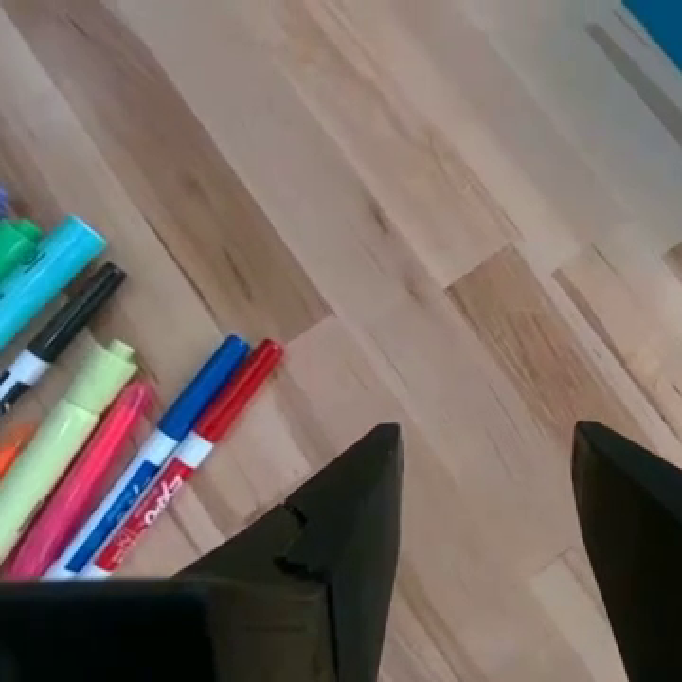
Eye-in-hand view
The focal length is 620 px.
If the camera pans right, does the red marker near <224, 410> leave the frame later or earlier than whatever is at the centre right now?
Answer:
Earlier
Suppose a hand presses on the camera-view left side of the blue marker near <182, 415> and shoves it sideways; will the blue marker near <182, 415> go toward the gripper or away from the gripper?
Answer:
Toward the gripper
To close up the packing gap between the gripper and the red marker near <224, 410>, which direction should the red marker near <224, 410> be pushed, as seen from the camera, right or left?
Answer:
Right
